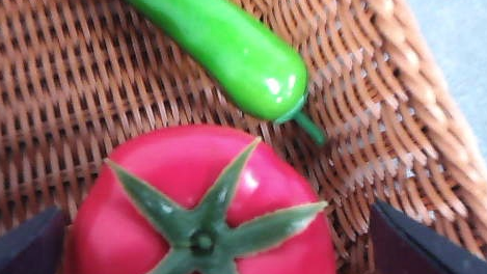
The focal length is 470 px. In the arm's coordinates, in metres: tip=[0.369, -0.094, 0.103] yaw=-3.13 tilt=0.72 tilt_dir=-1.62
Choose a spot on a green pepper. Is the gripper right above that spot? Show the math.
Green pepper: at (263, 74)
Going straight down, the gripper lands at: (222, 216)
Error right in the image ≈ 0.018 m
Error up in the image ≈ 0.055 m
Image right, in the arm's axes = (cos(yaw), sin(yaw)) = (cos(-3.13), sin(-3.13)) = (-1.000, -0.012)
Image up, in the arm's axes = (-sin(yaw), cos(yaw)) = (0.012, -1.000)
Move = error right × image right + error up × image up = 0.018 × (-1.000, -0.012) + 0.055 × (0.012, -1.000) = (-0.017, -0.055) m
Goal = tip + move = (0.369, -0.094) + (-0.017, -0.055) = (0.352, -0.149) m
Distance to move = √((-0.017)² + (-0.055)²) = 0.058 m
Lined up (within 0.02 m)? 0.058 ≥ 0.02, so no
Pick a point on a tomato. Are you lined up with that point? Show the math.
Tomato: at (117, 247)
Going straight down, the gripper lands at: (222, 216)
Error right in the image ≈ -0.026 m
Error up in the image ≈ -0.008 m
Image right, in the arm's axes = (cos(yaw), sin(yaw)) = (cos(-3.13), sin(-3.13)) = (-1.000, -0.012)
Image up, in the arm's axes = (-sin(yaw), cos(yaw)) = (0.012, -1.000)
Move = error right × image right + error up × image up = -0.026 × (-1.000, -0.012) + (-0.008) × (0.012, -1.000) = (0.026, 0.008) m
Goal = tip + move = (0.369, -0.094) + (0.026, 0.008) = (0.395, -0.086) m
Distance to move = √(0.026² + 0.008²) = 0.027 m
Lined up (within 0.02 m)? 0.027 ≥ 0.02, so no
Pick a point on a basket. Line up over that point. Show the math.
Basket: at (20, 71)
Going straight down, the gripper lands at: (222, 216)
Error right in the image ≈ -0.080 m
Error up in the image ≈ 0.067 m
Image right, in the arm's axes = (cos(yaw), sin(yaw)) = (cos(-3.13), sin(-3.13)) = (-1.000, -0.012)
Image up, in the arm's axes = (-sin(yaw), cos(yaw)) = (0.012, -1.000)
Move = error right × image right + error up × image up = -0.080 × (-1.000, -0.012) + 0.067 × (0.012, -1.000) = (0.081, -0.066) m
Goal = tip + move = (0.369, -0.094) + (0.081, -0.066) = (0.450, -0.160) m
Distance to move = √(0.081² + (-0.066)²) = 0.104 m
Lined up already (within 0.02 m)? 0.104 ≥ 0.02, so no
